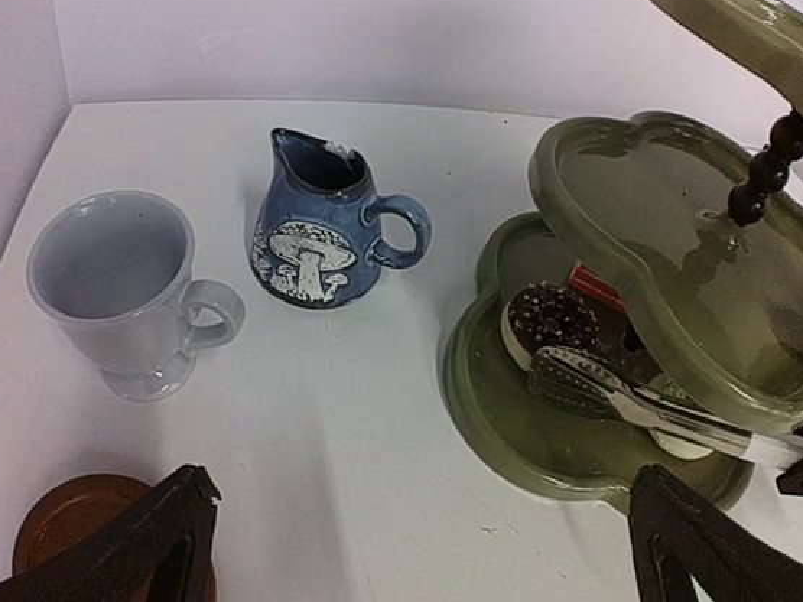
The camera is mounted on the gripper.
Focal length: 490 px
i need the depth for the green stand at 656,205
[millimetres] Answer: roughly 261 millimeters
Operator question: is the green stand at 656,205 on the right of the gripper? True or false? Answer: true
